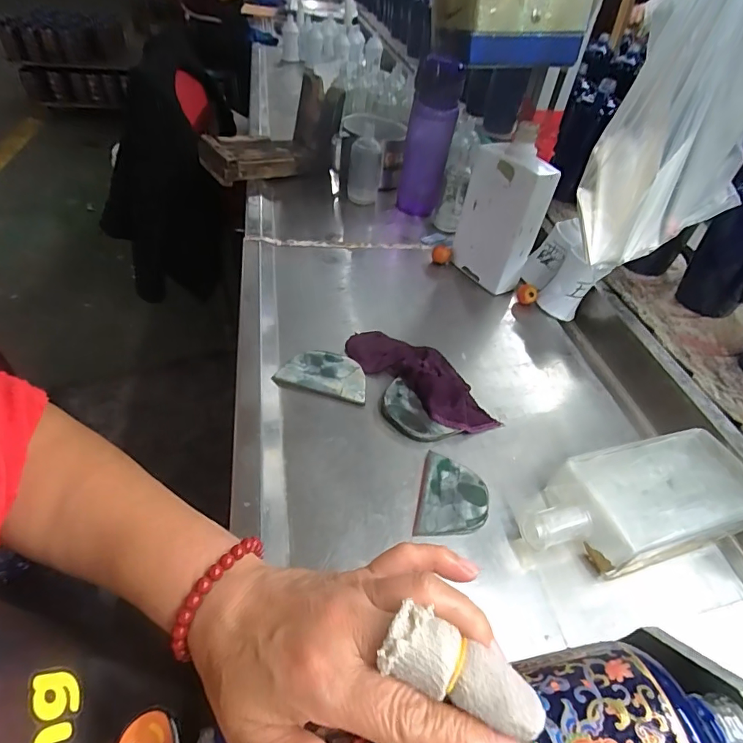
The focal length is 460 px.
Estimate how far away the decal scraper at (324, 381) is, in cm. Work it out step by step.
Edges: (272, 376), (365, 400)
Physical size ≈ 10.3 cm
Apparent size = √((365 - 272)² + (400 - 376)²) = 96 px
Depth = focal length · physical size / apparent size = 460 · 10.3 / 96 = 49.4 cm
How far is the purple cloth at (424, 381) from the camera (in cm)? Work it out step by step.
Edges: (355, 333), (494, 428)
Physical size ≈ 18.5 cm
Apparent size = √((494 - 355)² + (428 - 333)²) = 168 px
Depth = focal length · physical size / apparent size = 460 · 18.5 / 168 = 50.7 cm
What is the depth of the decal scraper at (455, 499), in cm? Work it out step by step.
Edges: (432, 450), (432, 536)
Physical size ≈ 7.5 cm
Apparent size = 536 - 450 = 86 px
Depth = focal length · physical size / apparent size = 460 · 7.5 / 86 = 40.1 cm
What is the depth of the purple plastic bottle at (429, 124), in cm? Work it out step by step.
Edges: (444, 55), (416, 216)
Physical size ≈ 27.1 cm
Apparent size = √((444 - 416)² + (216 - 55)²) = 163 px
Depth = focal length · physical size / apparent size = 460 · 27.1 / 163 = 76.5 cm
